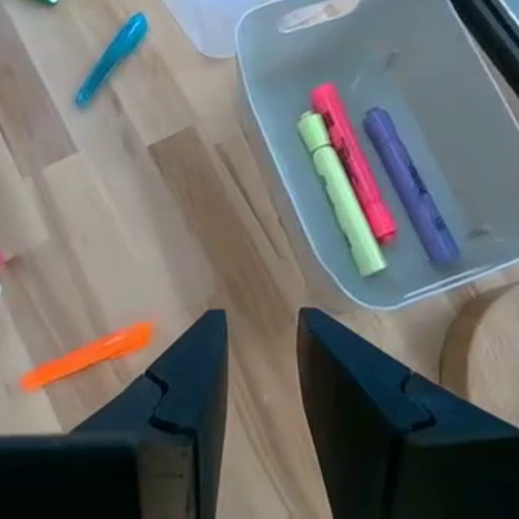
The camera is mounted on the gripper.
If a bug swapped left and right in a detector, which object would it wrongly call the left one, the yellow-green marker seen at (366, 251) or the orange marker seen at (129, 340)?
The yellow-green marker.
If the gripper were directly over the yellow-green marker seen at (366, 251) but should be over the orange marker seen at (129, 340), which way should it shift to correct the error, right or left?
Left.
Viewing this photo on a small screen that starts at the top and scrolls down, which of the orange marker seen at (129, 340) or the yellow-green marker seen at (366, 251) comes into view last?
The orange marker.
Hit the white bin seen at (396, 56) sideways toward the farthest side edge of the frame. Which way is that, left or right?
Left.
